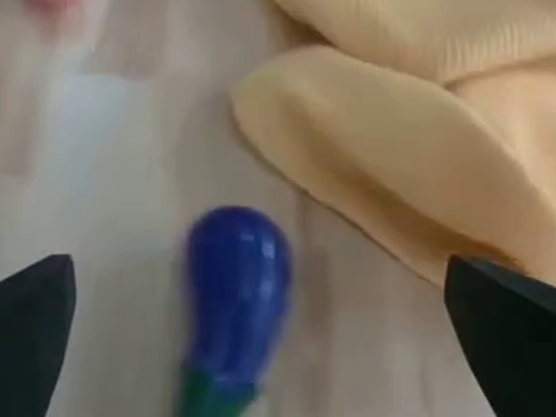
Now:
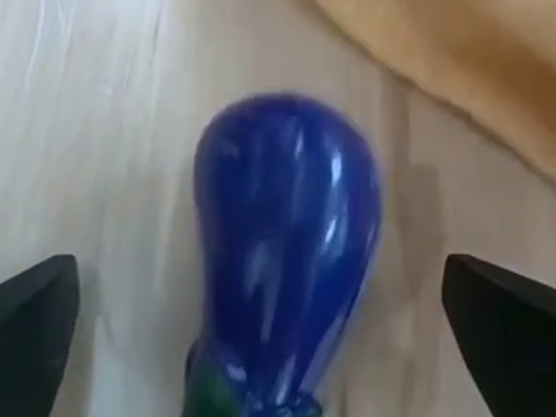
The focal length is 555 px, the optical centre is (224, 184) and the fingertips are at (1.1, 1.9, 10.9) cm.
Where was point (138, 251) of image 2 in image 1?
[143, 303]
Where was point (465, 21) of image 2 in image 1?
[340, 161]
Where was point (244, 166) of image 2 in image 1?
[215, 250]
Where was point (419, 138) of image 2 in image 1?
[316, 230]
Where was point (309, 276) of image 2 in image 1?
[254, 314]
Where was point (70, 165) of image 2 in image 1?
[98, 247]
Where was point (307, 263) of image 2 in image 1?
[253, 306]
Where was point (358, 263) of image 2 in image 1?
[282, 306]
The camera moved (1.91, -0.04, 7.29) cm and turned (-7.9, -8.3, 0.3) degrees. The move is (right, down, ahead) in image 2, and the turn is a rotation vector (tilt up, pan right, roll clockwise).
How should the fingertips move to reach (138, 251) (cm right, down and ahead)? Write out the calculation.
Same point in image 1: (143, 303)
Lens distortion: small
Without the rotation = (143, 303) rotated by (7.9, 8.3, -0.3) degrees = (225, 224)
Disparity in x = 225 - 138 = 87 px
Pixels from centre = 225 - 224 = 1 px
Depth = (focal length * move right - pixels from centre * move ahead) / disparity = (555 * 1.91 - 1 * 7.29) / 87 = (1060.05 - 7.29) / 87 = 1052.76 / 87 = 12.1 cm
Right of the camera = (x - centre x) * depth / focal length = (138 - 224) * 12.1 / 555 = -1.9 cm
Down from the camera = (y - centre y) * depth / focal length = (251 - 184) * 12.1 / 555 = 1.5 cm
Offset = (right, down, depth) - fingertips = (-1.9, 1.5, 12.1) - (1.1, 1.9, 10.9) = (-3.0, -0.4, 1.2) cm
Would the fingertips close on that exact spot? maybe
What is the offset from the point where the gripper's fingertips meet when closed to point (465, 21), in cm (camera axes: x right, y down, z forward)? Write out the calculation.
Same point in image 1: (340, 161)
Lens distortion: small
Without the rotation = (340, 161) rotated by (7.9, 8.3, -0.3) degrees = (430, 80)
Disparity in y = 80 - 21 = 59 px
Pixels from centre = 80 - 184 = -104 px
Depth = (focal length * move down - pixels from centre * move ahead) / disparity = (555 * (-0.04) - (-104) * 7.29) / 59 = (-22.2 - (-758.16)) / 59 = 735.96 / 59 = 12.5 cm
Right of the camera = (x - centre x) * depth / focal length = (465 - 224) * 12.5 / 555 = 5.4 cm
Down from the camera = (y - centre y) * depth / focal length = (21 - 184) * 12.5 / 555 = -3.7 cm
Offset = (right, down, depth) - fingertips = (5.4, -3.7, 12.5) - (1.1, 1.9, 10.9) = (4.3, -5.6, 1.6) cm
Would the fingertips close on that exact spot? no
